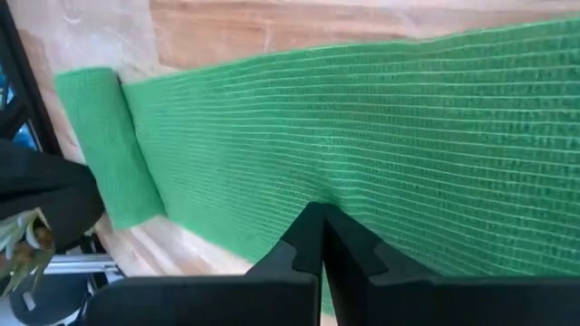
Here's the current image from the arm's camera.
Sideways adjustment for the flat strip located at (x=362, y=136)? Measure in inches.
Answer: 0.4 right
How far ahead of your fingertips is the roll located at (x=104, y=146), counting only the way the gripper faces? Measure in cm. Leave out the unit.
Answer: 8.8
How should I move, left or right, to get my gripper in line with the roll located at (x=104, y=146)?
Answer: left
